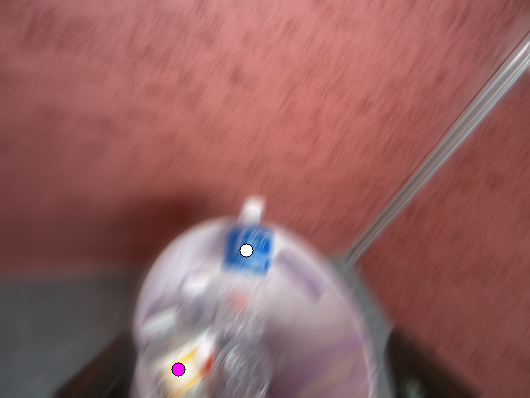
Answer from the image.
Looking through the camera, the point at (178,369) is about 267 mm away.
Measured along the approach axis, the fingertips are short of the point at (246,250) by 191 mm.
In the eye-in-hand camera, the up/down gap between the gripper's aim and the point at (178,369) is 182 mm down.
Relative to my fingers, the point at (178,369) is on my left.
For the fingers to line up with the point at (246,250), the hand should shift 15 mm left.
